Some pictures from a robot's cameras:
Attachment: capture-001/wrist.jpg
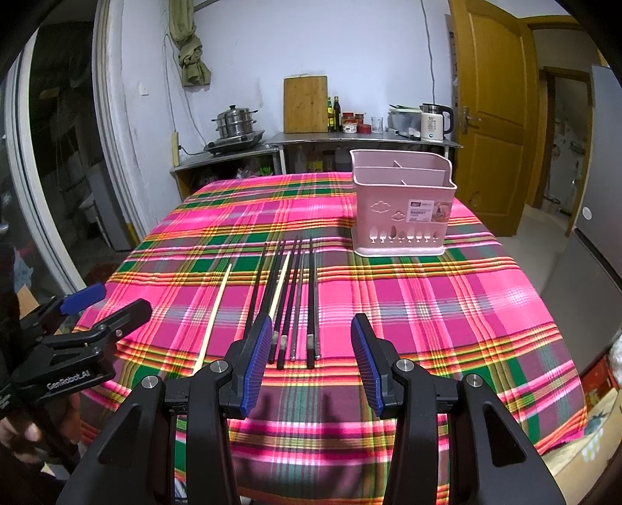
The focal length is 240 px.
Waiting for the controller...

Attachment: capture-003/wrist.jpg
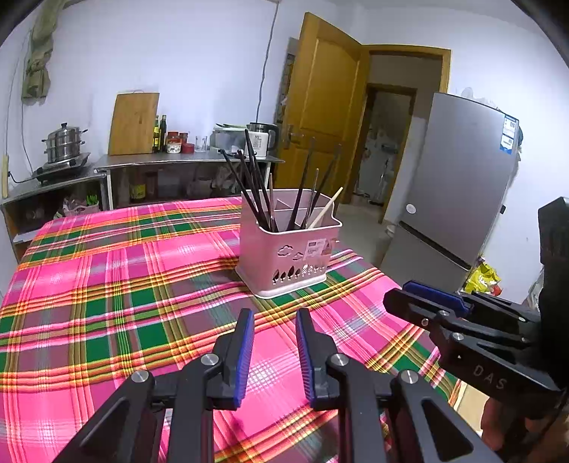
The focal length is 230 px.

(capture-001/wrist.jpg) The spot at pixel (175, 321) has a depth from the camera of 11 inches.
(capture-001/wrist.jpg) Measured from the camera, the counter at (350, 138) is 48 inches away.
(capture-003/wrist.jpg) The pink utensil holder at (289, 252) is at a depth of 13 inches.
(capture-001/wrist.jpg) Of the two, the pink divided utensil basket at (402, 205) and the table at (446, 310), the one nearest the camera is the table.
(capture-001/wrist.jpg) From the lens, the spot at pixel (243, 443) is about 6 inches away.
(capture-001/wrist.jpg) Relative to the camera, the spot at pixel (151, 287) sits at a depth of 13 inches.
